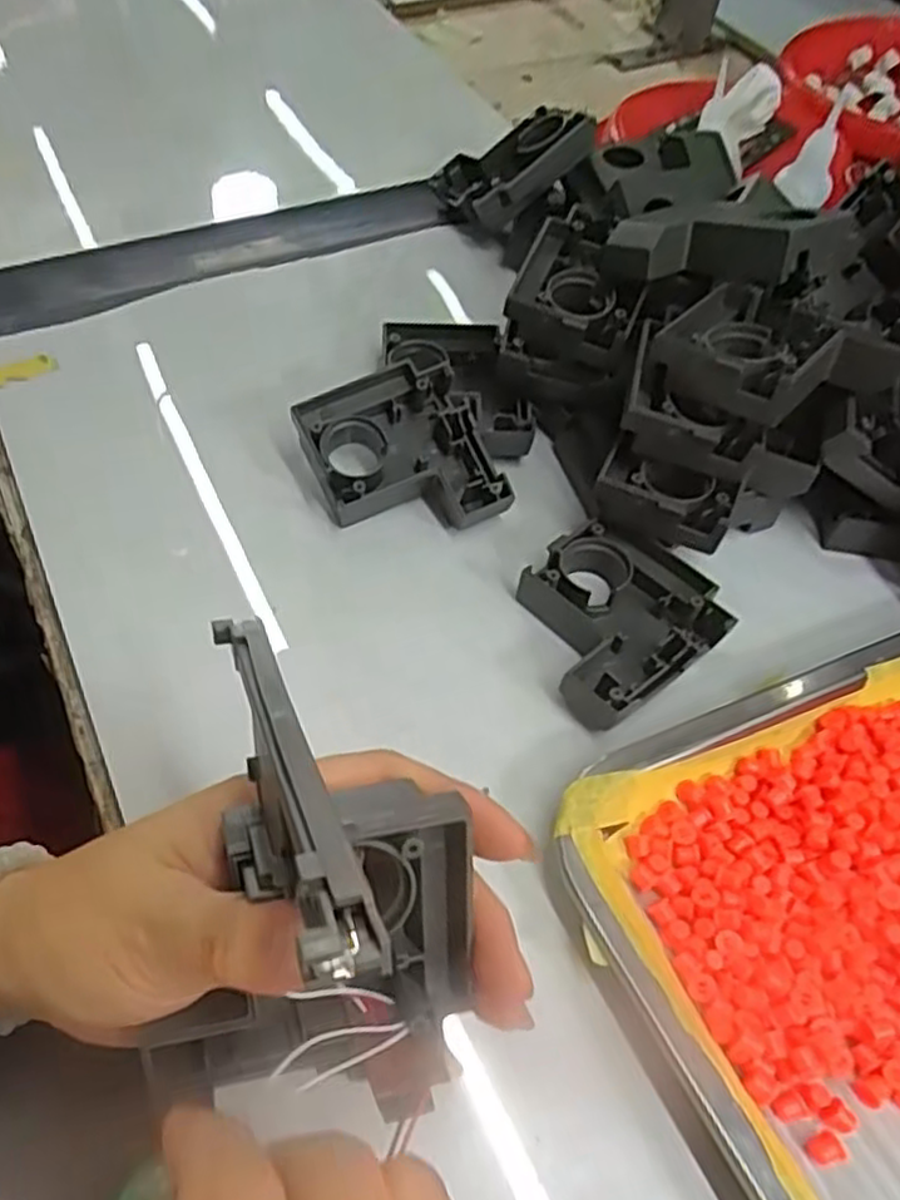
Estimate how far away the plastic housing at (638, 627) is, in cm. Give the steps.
Opposite edges: (560, 699), (710, 582)
Actual span ~ 8.0 cm
Span in the image = sqrt((710 - 560)**2 + (699 - 582)**2) = 190 px
Focal length ~ 830 px
Depth = focal length * actual span / span in the image = 830 * 8.0 / 190 = 34.9 cm
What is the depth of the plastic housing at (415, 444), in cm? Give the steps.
Opposite edges: (389, 364), (462, 531)
Actual span ~ 8.4 cm
Span in the image = sqrt((462 - 389)**2 + (531 - 364)**2) = 182 px
Depth = focal length * actual span / span in the image = 830 * 8.4 / 182 = 38.3 cm
